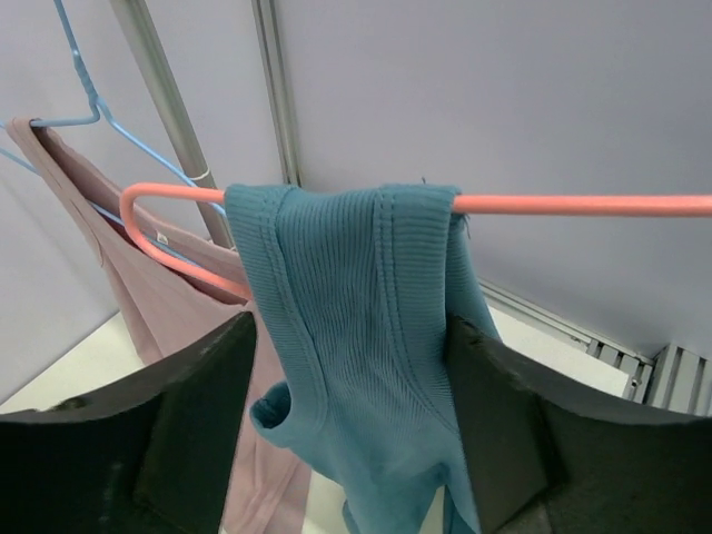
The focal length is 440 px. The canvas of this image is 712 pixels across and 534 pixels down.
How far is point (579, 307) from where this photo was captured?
0.69 metres

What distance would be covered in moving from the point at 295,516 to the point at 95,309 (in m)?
0.43

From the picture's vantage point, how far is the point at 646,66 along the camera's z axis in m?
0.44

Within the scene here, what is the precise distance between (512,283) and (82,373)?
0.69 m

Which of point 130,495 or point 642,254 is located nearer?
point 130,495

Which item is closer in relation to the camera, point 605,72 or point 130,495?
point 130,495

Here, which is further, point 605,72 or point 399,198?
point 605,72

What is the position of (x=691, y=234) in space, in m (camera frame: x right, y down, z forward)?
(0.406, -0.045, 0.522)

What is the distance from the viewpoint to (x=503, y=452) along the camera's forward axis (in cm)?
9.2

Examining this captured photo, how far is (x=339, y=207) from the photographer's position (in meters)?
0.12

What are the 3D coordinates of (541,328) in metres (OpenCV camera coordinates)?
(0.294, 0.092, 0.691)

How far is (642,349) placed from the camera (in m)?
0.66

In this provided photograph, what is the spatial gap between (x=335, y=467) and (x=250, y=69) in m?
0.69

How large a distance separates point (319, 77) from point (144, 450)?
2.388ft

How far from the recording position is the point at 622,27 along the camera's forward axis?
0.43 meters

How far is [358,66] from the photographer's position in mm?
650

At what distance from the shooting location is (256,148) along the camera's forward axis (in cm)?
81.6
